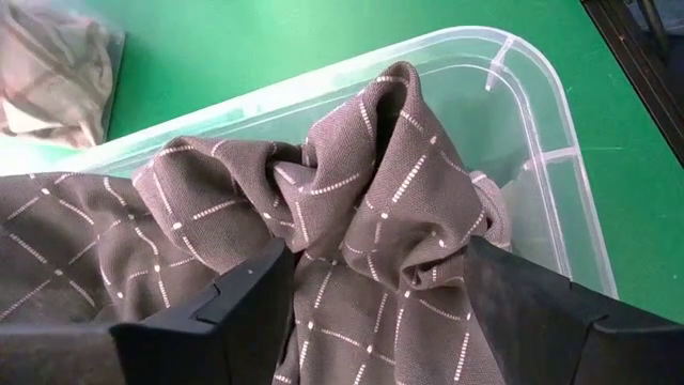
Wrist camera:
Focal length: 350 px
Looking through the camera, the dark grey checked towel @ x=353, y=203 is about 13.8 cm away.
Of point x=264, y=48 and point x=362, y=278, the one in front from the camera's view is point x=362, y=278.
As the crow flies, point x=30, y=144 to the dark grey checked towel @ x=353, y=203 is 46.5 cm.
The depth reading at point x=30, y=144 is 40.5 cm.
